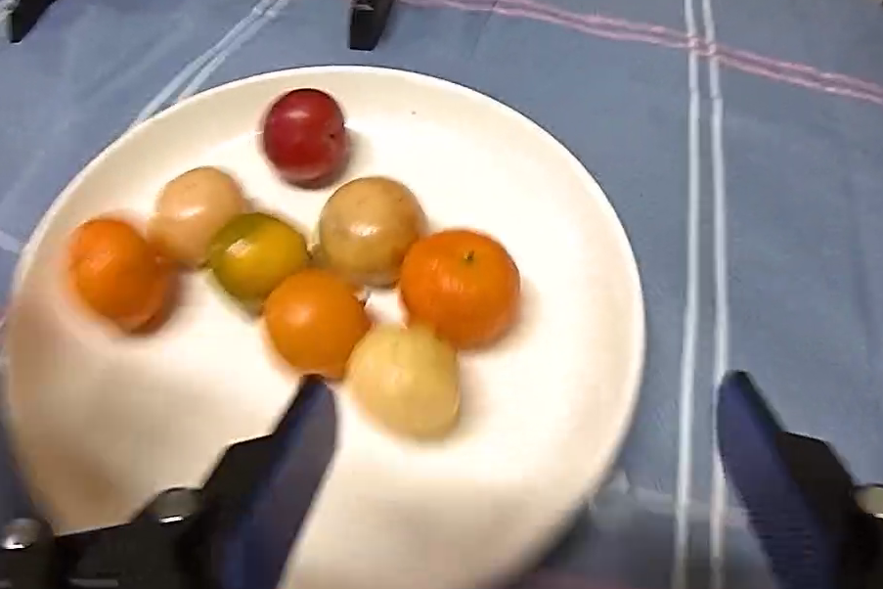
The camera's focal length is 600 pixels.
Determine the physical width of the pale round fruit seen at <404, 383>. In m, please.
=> 0.039 m
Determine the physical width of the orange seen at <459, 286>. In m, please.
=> 0.043 m
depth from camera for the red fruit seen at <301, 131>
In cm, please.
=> 24.8 cm
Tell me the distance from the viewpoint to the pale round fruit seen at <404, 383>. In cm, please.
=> 17.8 cm
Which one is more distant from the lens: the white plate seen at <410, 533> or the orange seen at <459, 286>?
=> the orange
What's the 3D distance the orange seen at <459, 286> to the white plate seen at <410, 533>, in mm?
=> 86 mm
